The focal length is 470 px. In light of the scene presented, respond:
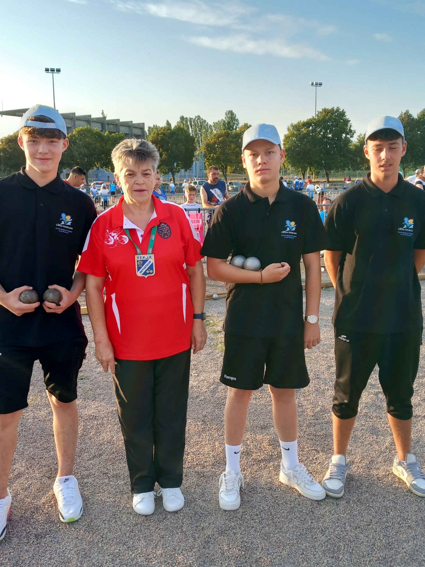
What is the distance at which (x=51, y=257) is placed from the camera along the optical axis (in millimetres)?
2715

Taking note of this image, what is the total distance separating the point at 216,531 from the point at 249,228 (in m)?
1.79

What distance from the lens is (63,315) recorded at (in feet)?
9.15

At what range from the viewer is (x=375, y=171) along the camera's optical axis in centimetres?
300

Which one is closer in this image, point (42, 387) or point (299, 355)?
point (299, 355)

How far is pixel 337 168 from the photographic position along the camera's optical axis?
64.3 metres

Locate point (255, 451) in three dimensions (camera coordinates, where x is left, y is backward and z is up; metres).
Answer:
(-0.32, -3.59, -1.29)

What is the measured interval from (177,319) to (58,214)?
0.93m

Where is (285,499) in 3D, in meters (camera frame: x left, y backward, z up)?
(-0.47, -3.01, -1.38)

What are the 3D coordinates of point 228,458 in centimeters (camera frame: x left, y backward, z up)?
(-10, -309, -116)

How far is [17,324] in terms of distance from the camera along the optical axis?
265 centimetres

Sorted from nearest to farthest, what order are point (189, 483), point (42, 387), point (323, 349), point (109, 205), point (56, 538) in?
point (56, 538) < point (189, 483) < point (42, 387) < point (323, 349) < point (109, 205)

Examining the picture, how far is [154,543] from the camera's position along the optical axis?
8.58 feet

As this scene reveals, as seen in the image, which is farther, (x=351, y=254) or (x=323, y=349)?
(x=323, y=349)

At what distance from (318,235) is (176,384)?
1265 mm

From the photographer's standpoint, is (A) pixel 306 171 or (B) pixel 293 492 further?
(A) pixel 306 171

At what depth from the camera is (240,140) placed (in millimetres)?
73519

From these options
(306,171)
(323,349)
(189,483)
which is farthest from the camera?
(306,171)

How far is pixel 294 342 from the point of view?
115 inches

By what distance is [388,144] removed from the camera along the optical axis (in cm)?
293

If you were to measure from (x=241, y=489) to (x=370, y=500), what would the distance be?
817 mm

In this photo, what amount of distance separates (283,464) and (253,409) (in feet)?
3.66

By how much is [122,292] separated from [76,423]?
96cm
